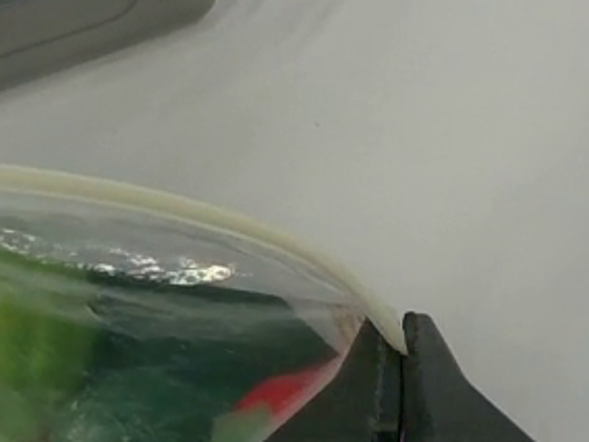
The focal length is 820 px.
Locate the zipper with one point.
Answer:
(48, 181)

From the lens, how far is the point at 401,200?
1.417 ft

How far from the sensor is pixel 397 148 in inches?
17.71

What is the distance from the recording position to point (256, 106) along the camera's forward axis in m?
0.465

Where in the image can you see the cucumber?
[183,333]

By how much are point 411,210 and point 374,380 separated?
1.070 ft

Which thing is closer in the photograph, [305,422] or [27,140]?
[305,422]

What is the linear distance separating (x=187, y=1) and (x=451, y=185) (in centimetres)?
18.2

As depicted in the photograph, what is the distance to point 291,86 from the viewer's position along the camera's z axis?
0.472 m

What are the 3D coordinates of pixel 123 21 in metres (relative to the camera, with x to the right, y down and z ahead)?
(-0.095, -0.112, 0.476)

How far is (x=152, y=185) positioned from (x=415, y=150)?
142 millimetres

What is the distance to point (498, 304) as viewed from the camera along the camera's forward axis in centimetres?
40.0

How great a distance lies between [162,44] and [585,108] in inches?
9.89

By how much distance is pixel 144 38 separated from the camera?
0.490m

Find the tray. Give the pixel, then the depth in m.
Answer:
[48,32], 0.467 m

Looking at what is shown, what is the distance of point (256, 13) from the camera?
1.645ft

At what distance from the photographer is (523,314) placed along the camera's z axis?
15.61 inches

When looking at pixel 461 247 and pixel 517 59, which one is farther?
pixel 517 59

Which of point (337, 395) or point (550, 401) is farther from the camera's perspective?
point (550, 401)

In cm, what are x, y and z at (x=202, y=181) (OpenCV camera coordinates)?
(-4.7, -2.1, 43.9)
